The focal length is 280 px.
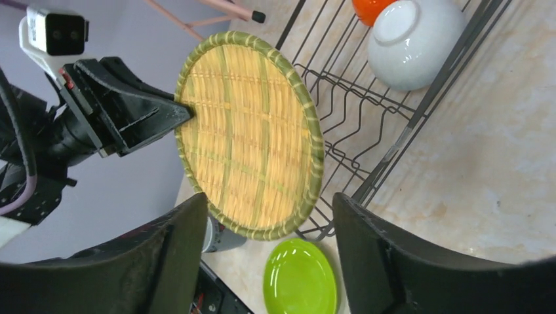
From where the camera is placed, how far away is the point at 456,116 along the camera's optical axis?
34.2cm

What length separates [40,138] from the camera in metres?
0.301

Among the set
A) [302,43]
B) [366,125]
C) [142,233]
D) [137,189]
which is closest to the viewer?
[142,233]

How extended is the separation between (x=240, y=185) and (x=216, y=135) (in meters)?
0.053

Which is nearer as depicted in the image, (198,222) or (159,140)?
(198,222)

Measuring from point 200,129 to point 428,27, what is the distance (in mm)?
268

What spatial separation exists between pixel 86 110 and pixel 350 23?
42.8cm

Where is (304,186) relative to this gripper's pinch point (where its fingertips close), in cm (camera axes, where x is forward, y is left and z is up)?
(5.5, -2.3, 0.1)

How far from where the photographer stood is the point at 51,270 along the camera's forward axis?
1.70 inches

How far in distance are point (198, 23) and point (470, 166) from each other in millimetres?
629

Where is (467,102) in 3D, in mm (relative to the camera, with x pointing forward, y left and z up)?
(336, -226, 68)

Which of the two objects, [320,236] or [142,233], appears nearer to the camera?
[142,233]

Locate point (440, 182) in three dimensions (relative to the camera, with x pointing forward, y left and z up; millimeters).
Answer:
(339, -195, -28)

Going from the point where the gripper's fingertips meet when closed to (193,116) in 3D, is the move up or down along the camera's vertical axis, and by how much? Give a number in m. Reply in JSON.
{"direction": "up", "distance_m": 0.062}

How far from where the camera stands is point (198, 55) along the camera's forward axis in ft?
0.790

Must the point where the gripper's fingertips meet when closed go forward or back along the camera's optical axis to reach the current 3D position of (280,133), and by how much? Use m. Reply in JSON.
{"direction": "forward", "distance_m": 0.063}

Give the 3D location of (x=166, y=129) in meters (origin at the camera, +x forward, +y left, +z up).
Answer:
(0.283, 0.111, 0.030)

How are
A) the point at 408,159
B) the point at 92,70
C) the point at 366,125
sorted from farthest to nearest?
the point at 366,125
the point at 408,159
the point at 92,70

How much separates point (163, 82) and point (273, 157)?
2.262 ft

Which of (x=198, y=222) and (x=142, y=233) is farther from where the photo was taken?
(x=198, y=222)

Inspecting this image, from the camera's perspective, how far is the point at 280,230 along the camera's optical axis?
224 millimetres

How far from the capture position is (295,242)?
45.7cm

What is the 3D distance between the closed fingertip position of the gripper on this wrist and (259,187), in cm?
9.3

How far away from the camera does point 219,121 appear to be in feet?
0.848

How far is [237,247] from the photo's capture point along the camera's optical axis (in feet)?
1.916

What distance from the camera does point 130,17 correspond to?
0.709 metres

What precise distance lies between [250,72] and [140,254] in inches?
6.64
